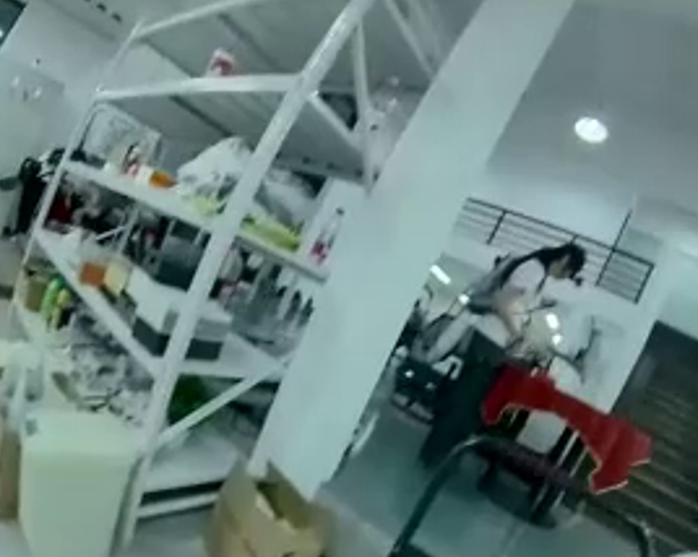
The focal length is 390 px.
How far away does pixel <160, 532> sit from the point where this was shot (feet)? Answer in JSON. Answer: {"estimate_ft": 3.7}
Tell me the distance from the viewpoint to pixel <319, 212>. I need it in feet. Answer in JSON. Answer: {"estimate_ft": 4.8}
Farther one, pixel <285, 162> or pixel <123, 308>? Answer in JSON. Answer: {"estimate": "pixel <285, 162>"}
